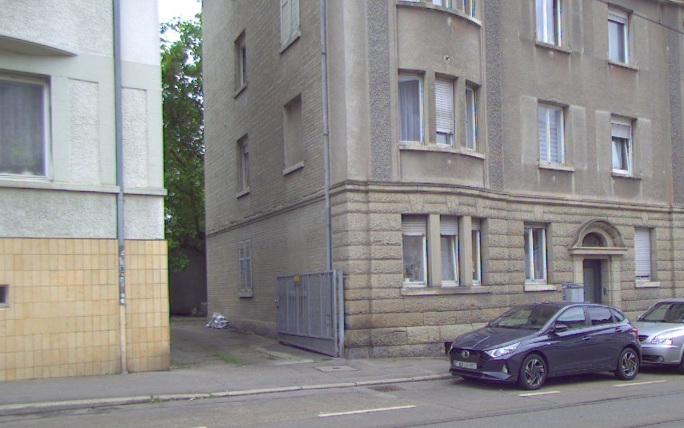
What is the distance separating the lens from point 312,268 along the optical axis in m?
14.3

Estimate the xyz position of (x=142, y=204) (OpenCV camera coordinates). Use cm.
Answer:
(-353, -14, 1108)

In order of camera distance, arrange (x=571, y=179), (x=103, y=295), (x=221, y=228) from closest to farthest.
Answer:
(x=103, y=295)
(x=571, y=179)
(x=221, y=228)

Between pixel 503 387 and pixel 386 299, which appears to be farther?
pixel 386 299

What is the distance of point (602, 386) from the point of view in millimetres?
9588

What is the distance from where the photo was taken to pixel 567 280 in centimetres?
1367

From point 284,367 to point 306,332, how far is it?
11.1 ft

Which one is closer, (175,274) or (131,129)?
(131,129)

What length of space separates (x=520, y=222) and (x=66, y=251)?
36.4ft

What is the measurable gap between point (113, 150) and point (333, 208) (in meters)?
4.86

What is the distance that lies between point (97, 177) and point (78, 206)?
57cm

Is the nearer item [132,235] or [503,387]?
[503,387]

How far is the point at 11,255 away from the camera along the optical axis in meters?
9.98

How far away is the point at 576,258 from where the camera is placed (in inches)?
652

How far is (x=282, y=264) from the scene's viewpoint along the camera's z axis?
16635 mm

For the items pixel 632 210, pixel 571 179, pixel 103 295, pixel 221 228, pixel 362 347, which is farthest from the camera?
pixel 221 228

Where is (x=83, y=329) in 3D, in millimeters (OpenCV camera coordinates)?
(-4334, 1889, 10342)

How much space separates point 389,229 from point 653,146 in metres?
10.5

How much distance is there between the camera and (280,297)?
645 inches

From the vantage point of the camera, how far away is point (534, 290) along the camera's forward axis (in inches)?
622

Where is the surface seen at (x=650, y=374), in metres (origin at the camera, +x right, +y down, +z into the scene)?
(6.01, 2.98, 11.14)

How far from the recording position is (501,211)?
605 inches

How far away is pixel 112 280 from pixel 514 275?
32.3ft
